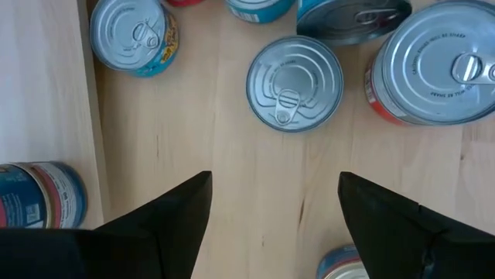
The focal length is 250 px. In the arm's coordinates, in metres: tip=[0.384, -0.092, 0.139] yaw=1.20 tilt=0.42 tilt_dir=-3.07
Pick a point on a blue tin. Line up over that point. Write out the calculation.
Blue tin: at (255, 12)
Where the gripper would land: (287, 164)
Offset right in the picture: about -0.028 m
Offset up in the picture: about 0.146 m
Picture right, in the arm's axes = (cos(yaw), sin(yaw)) = (cos(1.20), sin(1.20)) = (0.362, 0.932)
Picture up, in the arm's axes = (-sin(yaw), cos(yaw)) = (-0.932, 0.362)
Move = offset right * picture right + offset up * picture up = -0.028 * (0.362, 0.932) + 0.146 * (-0.932, 0.362) = (-0.146, 0.027) m
Goal = tip + move = (0.384, -0.092) + (-0.146, 0.027) = (0.238, -0.065) m
Length of the move = sqrt((-0.146)^2 + 0.027^2) = 0.148 m
Already lined up (within 0.02 m)? 0.148 >= 0.02, so no
